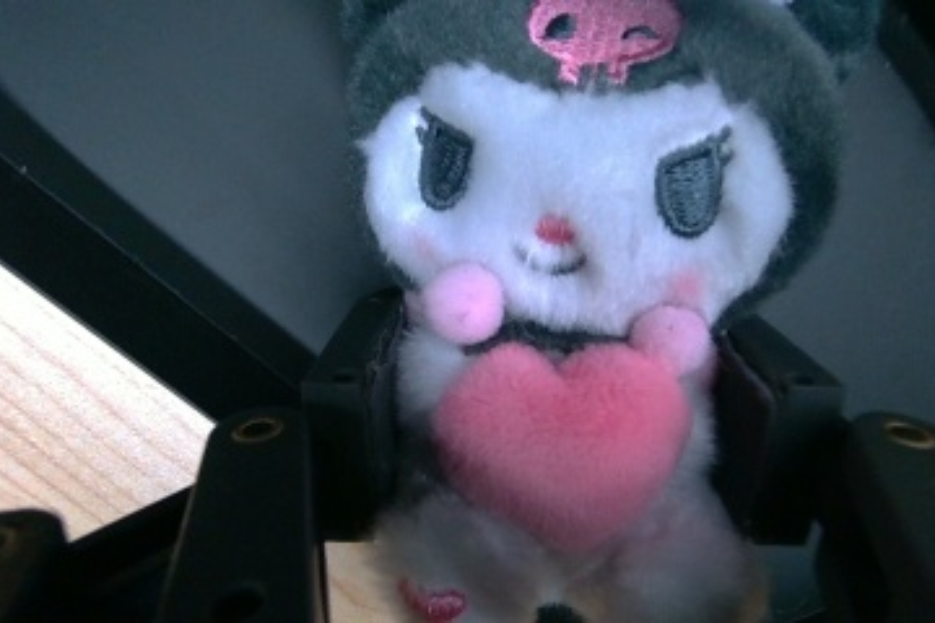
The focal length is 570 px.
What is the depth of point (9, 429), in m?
0.112
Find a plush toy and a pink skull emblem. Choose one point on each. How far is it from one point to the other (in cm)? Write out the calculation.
Plush toy: at (585, 260), depth ≈ 7.4 cm
Pink skull emblem: at (603, 35), depth ≈ 6.6 cm
Offset in the image plane ≈ 2.6 cm
Depth offset = 7.4 - 6.6 = 0.8 cm
Total distance = √(offset in the image plane² + depth offset²) = √(2.6² + 0.8²) = 2.7 cm
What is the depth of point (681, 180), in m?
0.069
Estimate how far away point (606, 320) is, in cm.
7.7
